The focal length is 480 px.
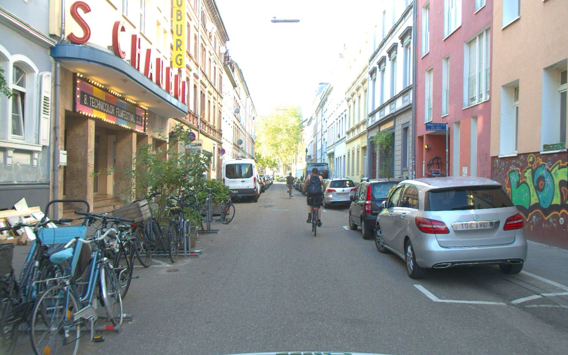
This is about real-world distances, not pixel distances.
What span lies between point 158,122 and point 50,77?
10.3 metres

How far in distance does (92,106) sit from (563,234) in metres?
12.7

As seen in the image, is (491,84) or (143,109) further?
(143,109)

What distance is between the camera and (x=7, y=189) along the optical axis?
1004cm

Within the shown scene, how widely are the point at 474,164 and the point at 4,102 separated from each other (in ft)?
42.7

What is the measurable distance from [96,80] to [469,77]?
12.0 m

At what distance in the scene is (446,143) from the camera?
20022mm

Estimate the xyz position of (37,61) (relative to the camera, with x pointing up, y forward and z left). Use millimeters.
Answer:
(2550, 11272, 5926)

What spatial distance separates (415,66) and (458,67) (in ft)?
16.5

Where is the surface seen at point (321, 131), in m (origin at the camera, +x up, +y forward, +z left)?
(6.22, 72.50, -4.96)

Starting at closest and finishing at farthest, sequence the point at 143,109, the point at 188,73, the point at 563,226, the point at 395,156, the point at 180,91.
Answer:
the point at 563,226 → the point at 143,109 → the point at 180,91 → the point at 395,156 → the point at 188,73

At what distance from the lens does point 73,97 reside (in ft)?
43.1

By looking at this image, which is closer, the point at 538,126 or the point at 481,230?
the point at 481,230

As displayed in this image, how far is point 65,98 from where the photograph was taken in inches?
499

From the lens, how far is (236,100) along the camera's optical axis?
61.4 metres

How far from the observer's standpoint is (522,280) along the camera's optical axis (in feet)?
23.5

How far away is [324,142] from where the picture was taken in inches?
2539

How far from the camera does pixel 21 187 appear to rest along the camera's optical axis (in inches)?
416

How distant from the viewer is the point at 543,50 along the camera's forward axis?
10886 millimetres

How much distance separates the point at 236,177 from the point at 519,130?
18.4 m

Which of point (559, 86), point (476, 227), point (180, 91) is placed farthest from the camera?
point (180, 91)

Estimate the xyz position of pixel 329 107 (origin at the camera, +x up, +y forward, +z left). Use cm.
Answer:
(814, 6104, -518)

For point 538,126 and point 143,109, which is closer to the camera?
point 538,126
